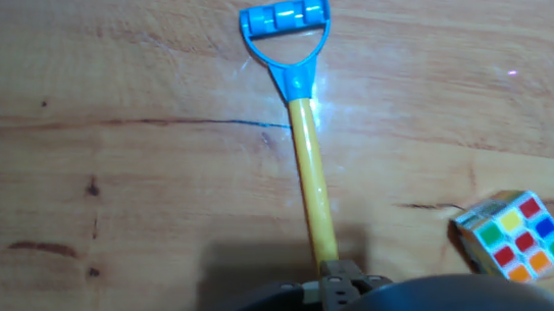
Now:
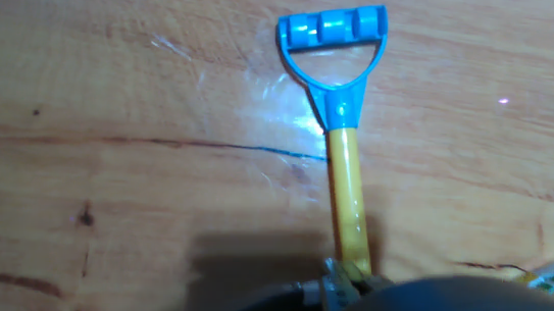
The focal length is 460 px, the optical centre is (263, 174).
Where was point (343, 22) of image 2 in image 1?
[293, 11]
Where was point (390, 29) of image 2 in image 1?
[333, 14]
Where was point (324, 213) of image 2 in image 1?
[291, 171]
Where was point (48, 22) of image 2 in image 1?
[48, 28]
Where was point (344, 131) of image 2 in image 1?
[300, 101]
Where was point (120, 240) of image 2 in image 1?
[122, 206]
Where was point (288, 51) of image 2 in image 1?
[250, 38]
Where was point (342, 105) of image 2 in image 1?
[297, 80]
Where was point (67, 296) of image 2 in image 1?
[82, 255]
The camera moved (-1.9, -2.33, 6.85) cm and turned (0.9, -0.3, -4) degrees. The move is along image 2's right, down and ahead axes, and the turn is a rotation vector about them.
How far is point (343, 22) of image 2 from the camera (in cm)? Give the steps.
In image 1: (293, 11)
Lens distortion: small
Corrected for the turn = (293, 11) rotated by (-0.9, 0.3, 4) degrees = (306, 22)
Parallax in x = 306 - 343 = -37 px
Pixels from centre = 306 - 263 = 43 px
Depth = (focal length * move right - pixels from centre * move ahead) / parallax = (460 * (-1.9) - 43 * 6.85) / (-37) = (-874 - 294.55) / (-37) = -1168.55 / (-37) = 31.6 cm
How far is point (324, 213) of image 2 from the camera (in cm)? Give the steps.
In image 1: (291, 171)
Lens distortion: small
Corrected for the turn = (291, 171) rotated by (-0.9, 0.3, 4) degrees = (293, 180)
Parallax in y = 180 - 213 = -33 px
Pixels from centre = 180 - 174 = 6 px
Depth = (focal length * move down - pixels from centre * move ahead) / parallax = (460 * (-2.33) - 6 * 6.85) / (-33) = (-1071.8 - 41.1) / (-33) = -1112.9 / (-33) = 33.7 cm
